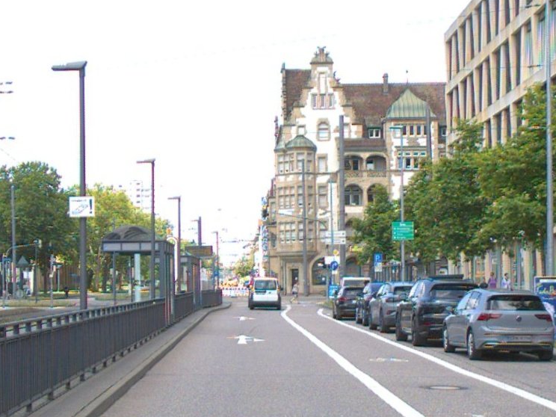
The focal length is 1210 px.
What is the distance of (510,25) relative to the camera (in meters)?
69.7

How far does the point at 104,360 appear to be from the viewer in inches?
771

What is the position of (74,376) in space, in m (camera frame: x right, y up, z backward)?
(-2.72, -2.14, -16.04)

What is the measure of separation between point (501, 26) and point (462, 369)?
173 feet

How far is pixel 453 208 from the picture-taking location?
165 ft

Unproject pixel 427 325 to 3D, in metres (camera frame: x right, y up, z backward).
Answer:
(3.69, -2.76, -29.72)

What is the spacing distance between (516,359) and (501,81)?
159 feet

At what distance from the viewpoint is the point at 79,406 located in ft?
45.4

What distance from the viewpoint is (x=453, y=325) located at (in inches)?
1078

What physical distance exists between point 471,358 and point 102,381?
34.4 ft

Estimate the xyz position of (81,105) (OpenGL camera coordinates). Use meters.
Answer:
(-3.06, 1.52, -18.93)

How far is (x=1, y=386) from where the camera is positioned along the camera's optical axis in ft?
36.6

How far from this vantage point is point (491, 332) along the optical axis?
2483cm

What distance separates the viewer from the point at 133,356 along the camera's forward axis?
2318 cm

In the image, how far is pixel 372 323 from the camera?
41.3 meters
